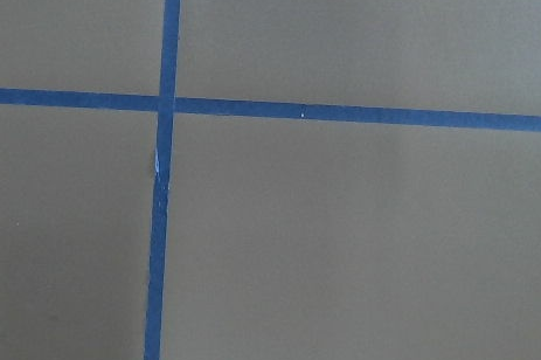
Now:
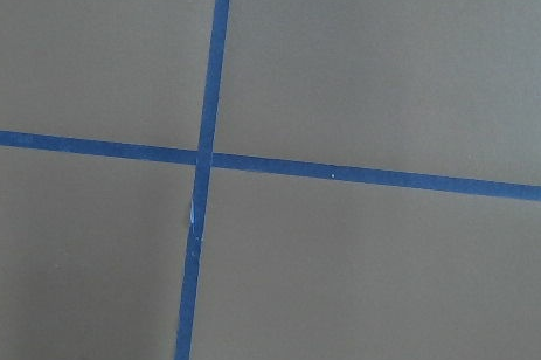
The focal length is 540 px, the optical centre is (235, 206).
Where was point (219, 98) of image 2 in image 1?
[178, 39]
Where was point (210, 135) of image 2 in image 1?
[171, 78]
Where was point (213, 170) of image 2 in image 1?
[176, 115]
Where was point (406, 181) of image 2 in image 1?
[378, 117]
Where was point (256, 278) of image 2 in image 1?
[227, 226]
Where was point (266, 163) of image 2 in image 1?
[232, 105]
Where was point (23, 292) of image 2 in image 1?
out of view
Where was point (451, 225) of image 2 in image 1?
[427, 160]
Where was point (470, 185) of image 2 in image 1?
[445, 117]
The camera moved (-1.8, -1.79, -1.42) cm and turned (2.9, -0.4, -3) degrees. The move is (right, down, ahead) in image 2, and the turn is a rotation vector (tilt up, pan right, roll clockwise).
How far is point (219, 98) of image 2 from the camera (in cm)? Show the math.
In image 1: (178, 39)
Lens distortion: small
With the camera's turn undone = (178, 39) rotated by (-2.9, 0.4, 3) degrees = (191, 66)
Disparity in y = 66 - 98 = -32 px
Pixels from centre = 66 - 206 = -140 px
Depth = (focal length * move down - pixels from centre * move ahead) / disparity = (540 * (-1.79) - (-140) * (-1.42)) / (-32) = (-966.6 - 198.8) / (-32) = -1165.4 / (-32) = 36.4 cm
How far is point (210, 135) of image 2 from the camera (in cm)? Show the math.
In image 1: (171, 78)
Lens distortion: small
With the camera's turn undone = (171, 78) rotated by (-2.9, 0.4, 3) degrees = (181, 104)
Disparity in y = 104 - 135 = -31 px
Pixels from centre = 104 - 206 = -102 px
Depth = (focal length * move down - pixels from centre * move ahead) / disparity = (540 * (-1.79) - (-102) * (-1.42)) / (-31) = (-966.6 - 144.84) / (-31) = -1111.44 / (-31) = 35.9 cm
